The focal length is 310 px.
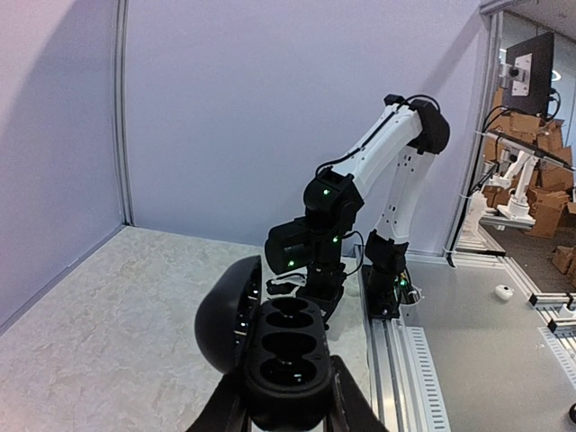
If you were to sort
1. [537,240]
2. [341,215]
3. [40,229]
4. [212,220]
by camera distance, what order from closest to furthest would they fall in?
[341,215]
[40,229]
[212,220]
[537,240]

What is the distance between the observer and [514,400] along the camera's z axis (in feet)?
1.209

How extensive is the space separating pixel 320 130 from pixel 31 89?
0.707 m

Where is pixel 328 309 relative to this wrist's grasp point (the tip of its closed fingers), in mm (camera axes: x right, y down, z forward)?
(72, 109, 397)

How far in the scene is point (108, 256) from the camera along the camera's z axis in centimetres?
71.8

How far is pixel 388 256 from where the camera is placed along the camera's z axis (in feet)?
1.927

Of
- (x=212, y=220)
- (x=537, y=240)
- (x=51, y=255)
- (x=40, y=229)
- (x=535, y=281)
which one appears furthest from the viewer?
(x=537, y=240)

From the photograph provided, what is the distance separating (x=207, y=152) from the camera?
0.826 m

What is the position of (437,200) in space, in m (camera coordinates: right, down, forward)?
(0.430, -0.032, 0.794)

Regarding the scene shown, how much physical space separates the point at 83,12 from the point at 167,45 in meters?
0.263

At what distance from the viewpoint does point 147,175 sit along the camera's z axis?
88.0 centimetres

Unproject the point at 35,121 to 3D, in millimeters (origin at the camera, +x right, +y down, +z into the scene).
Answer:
(-555, -199, 504)

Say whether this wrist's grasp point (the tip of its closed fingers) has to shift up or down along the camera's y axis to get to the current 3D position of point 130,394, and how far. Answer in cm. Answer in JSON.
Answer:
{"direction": "down", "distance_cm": 23.1}

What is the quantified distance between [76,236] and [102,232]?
0.124 metres

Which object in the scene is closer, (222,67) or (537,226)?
(222,67)

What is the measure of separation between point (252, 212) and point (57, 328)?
59.0 cm

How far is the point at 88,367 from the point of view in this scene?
40.0cm

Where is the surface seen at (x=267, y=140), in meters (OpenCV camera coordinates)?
(-0.047, -0.186, 0.791)

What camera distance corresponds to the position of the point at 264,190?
2.765 feet

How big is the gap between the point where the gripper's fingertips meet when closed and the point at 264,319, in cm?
1.9

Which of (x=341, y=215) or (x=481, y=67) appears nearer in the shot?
(x=341, y=215)

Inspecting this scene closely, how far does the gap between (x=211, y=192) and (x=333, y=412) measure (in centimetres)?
83.5

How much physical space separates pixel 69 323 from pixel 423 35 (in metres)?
1.037

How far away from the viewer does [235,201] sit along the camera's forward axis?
865 mm

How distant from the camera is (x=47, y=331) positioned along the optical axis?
0.444 meters

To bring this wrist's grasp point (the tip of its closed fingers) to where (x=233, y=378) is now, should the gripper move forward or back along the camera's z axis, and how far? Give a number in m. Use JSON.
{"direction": "back", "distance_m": 0.018}

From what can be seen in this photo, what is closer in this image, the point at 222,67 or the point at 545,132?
the point at 222,67
